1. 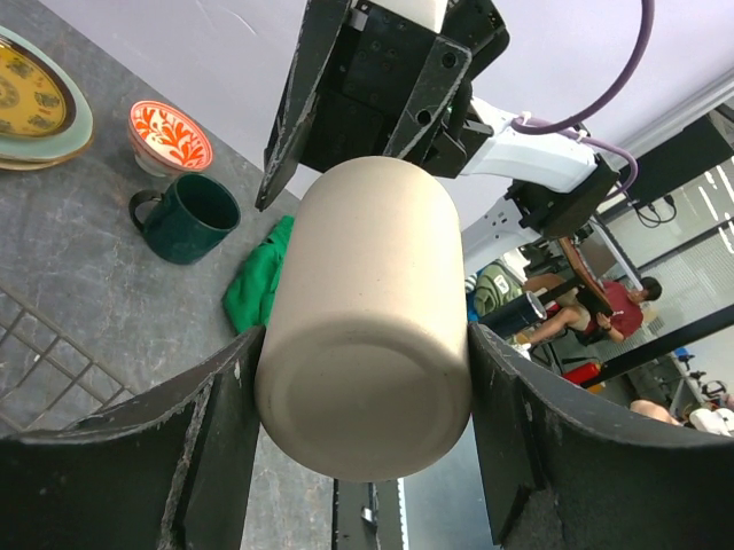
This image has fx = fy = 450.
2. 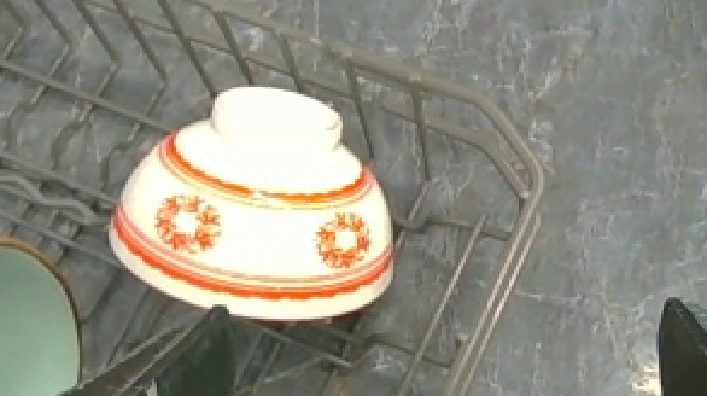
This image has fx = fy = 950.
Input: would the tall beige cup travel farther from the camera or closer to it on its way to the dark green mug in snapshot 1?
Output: farther
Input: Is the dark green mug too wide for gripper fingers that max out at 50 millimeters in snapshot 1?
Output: Yes
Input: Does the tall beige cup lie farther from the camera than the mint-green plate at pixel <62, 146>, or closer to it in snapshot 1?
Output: closer
